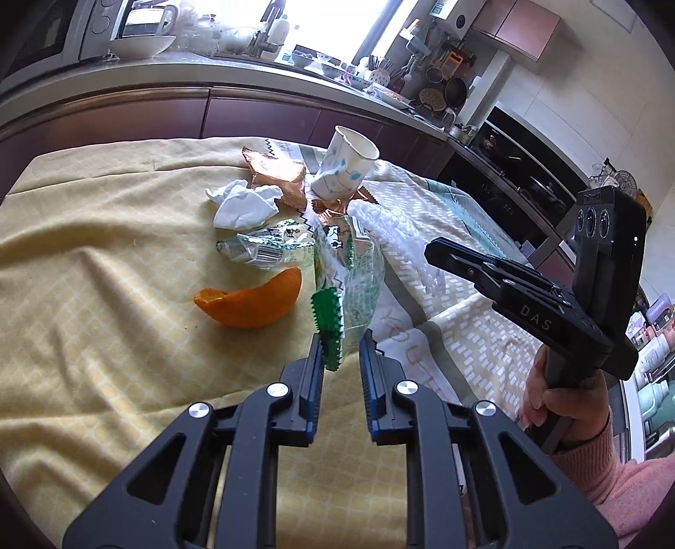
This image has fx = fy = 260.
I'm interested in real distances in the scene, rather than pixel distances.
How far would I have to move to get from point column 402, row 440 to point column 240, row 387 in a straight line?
About 9.5 centimetres
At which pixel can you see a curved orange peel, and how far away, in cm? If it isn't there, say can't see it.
column 252, row 302, 14.2 centimetres
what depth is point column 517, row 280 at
About 12.9 centimetres
